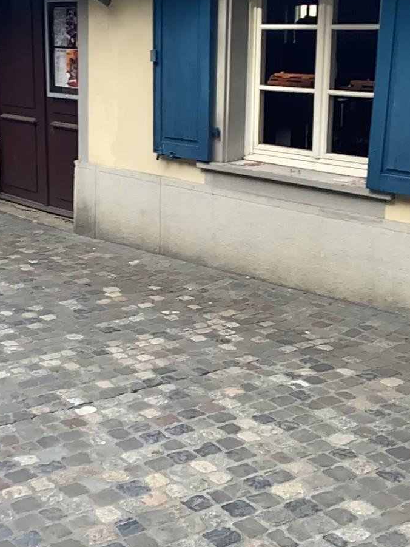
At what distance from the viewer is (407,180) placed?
492 centimetres

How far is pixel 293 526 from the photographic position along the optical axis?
3.12 m

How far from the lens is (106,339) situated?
16.3ft

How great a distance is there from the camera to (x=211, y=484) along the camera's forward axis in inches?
132

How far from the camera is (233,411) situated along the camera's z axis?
399cm

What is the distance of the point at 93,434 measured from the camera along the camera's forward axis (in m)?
3.75

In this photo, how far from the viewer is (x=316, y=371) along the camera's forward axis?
4476 millimetres
